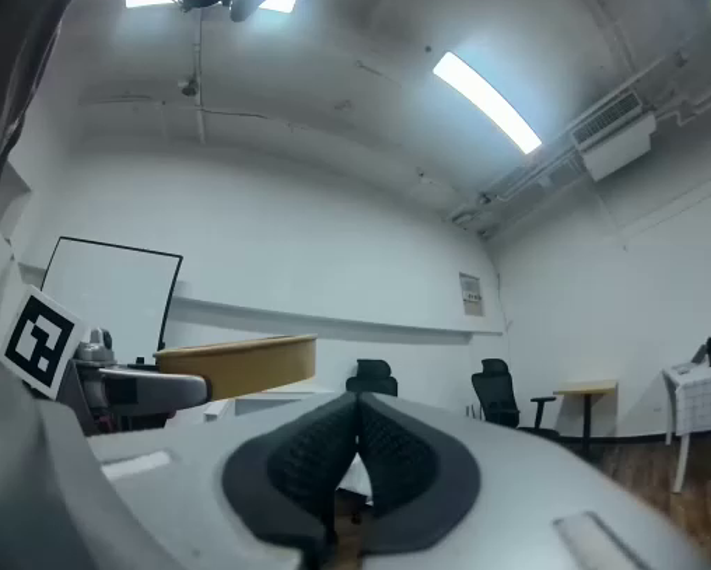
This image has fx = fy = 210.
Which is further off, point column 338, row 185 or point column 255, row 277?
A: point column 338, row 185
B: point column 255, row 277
A: point column 338, row 185
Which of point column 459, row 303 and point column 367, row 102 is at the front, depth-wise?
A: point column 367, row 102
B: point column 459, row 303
A: point column 367, row 102
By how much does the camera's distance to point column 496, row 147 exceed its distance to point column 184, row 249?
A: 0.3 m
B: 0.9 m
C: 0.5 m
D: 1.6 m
C: 0.5 m
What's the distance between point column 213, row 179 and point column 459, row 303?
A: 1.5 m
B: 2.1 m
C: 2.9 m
C: 2.9 m
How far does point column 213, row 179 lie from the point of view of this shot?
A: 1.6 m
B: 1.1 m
A: 1.6 m
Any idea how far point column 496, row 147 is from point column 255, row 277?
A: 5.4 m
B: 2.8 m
B: 2.8 m
